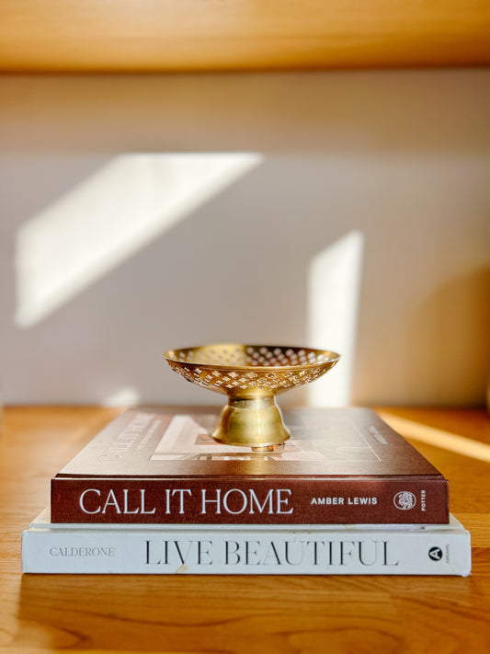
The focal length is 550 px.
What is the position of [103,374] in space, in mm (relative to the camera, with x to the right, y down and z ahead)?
(-271, 91, 1058)

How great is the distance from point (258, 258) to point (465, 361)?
1.42 feet

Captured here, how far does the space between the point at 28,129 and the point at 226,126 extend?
14.4 inches

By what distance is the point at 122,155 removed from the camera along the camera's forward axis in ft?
3.35

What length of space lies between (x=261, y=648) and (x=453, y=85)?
3.20ft

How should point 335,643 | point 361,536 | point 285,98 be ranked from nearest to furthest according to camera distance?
point 335,643
point 361,536
point 285,98

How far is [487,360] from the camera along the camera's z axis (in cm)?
104

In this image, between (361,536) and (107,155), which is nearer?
(361,536)

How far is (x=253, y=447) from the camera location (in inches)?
22.0

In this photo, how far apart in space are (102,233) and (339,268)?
446mm

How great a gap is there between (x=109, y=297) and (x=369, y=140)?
22.1 inches

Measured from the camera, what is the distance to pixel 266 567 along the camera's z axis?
17.6 inches

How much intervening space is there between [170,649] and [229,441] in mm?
232

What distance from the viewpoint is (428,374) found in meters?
1.04

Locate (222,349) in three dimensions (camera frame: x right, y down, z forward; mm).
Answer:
(-30, 30, 763)

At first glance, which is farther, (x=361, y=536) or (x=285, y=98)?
(x=285, y=98)

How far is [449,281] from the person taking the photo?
1.03 meters

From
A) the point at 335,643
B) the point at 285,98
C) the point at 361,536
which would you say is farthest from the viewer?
the point at 285,98

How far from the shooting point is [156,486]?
46cm

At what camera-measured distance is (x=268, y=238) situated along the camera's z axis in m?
1.03

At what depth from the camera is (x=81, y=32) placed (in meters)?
0.85

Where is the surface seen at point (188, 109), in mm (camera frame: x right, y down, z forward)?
(-105, -399, 1016)
